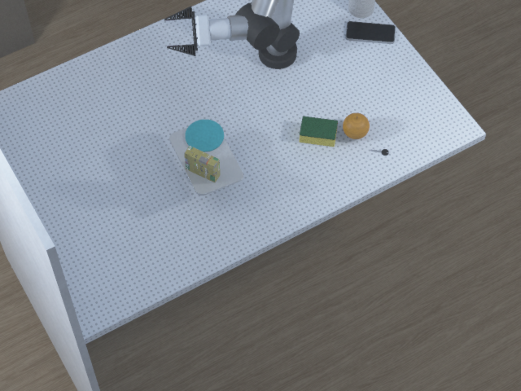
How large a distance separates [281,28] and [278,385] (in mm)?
1182

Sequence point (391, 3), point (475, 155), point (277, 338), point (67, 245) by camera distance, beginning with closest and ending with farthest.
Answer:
point (67, 245)
point (277, 338)
point (475, 155)
point (391, 3)

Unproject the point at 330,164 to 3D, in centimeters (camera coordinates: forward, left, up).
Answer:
(314.2, -19.1, 8.5)

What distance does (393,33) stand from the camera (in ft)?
11.06

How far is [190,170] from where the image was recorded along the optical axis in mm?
3018

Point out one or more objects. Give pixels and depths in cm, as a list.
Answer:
- sponge [318, 131]: 315.0 cm
- box [202, 164]: 295.9 cm

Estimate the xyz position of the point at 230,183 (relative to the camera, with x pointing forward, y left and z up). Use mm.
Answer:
(3004, 77, 31)

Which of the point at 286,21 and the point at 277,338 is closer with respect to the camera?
the point at 286,21

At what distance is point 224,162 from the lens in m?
3.04

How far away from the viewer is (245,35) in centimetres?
294.0

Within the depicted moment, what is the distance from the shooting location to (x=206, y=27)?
291.3cm

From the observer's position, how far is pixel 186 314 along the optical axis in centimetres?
384.2

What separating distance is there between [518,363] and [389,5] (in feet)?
5.08

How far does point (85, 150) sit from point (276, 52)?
60.3 cm

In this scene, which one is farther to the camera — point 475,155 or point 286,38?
point 475,155

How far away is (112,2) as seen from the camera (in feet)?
14.95

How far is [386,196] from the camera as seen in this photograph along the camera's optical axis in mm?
4082

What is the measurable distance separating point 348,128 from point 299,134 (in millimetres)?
133
